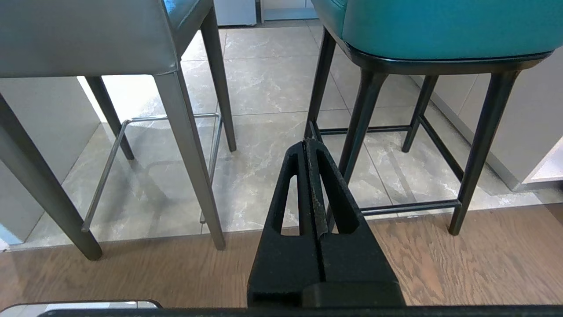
Q: Measure how far the grey stool located at (88, 40) and the spot at (308, 130) are from each other. [metres]
A: 0.690 m.
Q: Measure how far the teal stool located at (440, 27) and the spot at (377, 177) are from each other. [metres]
A: 0.683 m.
Q: Measure how far the spot at (457, 140) and the spot at (300, 102) are from each other. [metres]
A: 0.702 m.
